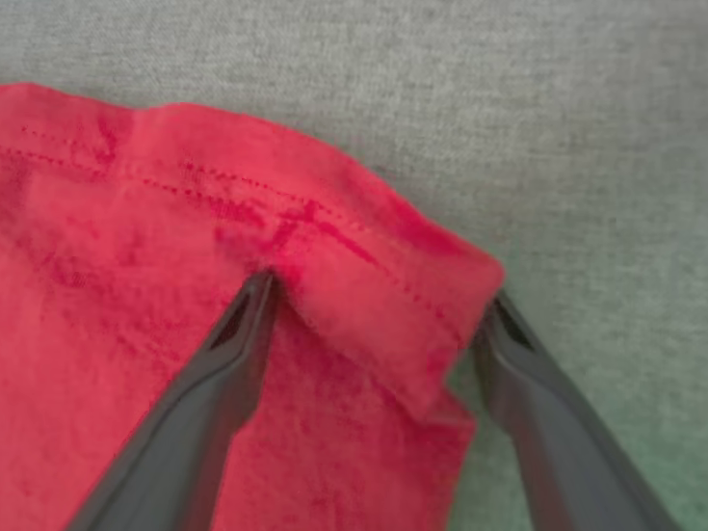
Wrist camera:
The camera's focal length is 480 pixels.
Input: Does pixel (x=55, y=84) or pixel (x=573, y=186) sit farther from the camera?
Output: pixel (x=55, y=84)
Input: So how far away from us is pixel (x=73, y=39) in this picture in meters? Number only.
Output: 0.132
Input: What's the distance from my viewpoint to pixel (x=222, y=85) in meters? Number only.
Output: 0.114
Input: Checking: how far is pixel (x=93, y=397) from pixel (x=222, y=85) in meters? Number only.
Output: 0.080
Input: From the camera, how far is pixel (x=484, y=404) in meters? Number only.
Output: 0.089
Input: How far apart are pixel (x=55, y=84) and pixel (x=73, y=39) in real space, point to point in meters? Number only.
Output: 0.014
